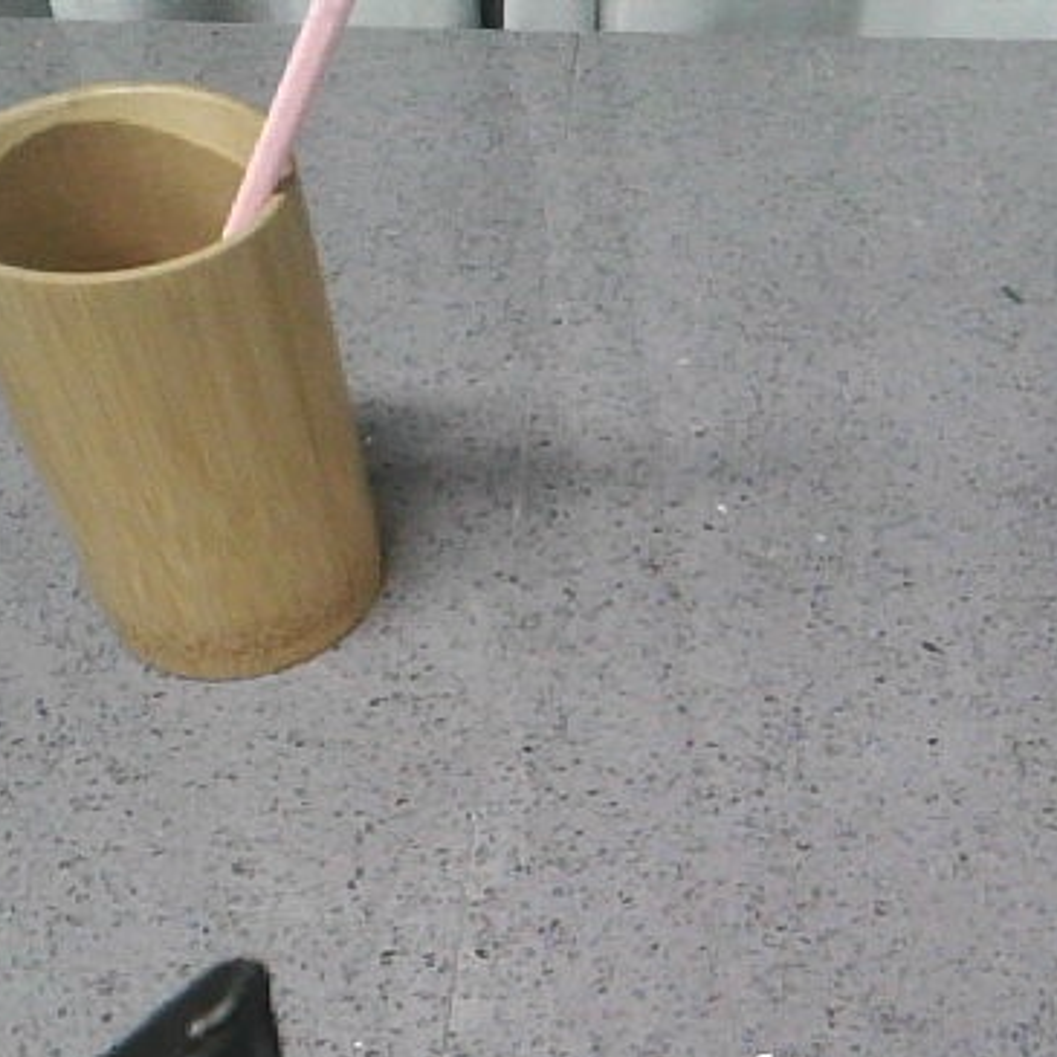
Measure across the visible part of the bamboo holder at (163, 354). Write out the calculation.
True size ~ 7.5 cm
Edge pixels: (27, 442), (325, 307)
Apparent size = sqrt((325 - 27)**2 + (442 - 307)**2) = 327 px
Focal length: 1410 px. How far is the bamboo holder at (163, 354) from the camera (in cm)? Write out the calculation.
Depth = focal length * true size / apparent size = 1410 * 7.5 / 327 = 32.3 cm
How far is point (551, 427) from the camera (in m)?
0.458
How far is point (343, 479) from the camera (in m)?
0.366
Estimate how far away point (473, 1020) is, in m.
0.320
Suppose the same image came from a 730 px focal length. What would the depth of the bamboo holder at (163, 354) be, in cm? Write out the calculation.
Depth = focal length * true size / apparent size = 730 * 7.5 / 327 = 16.7 cm
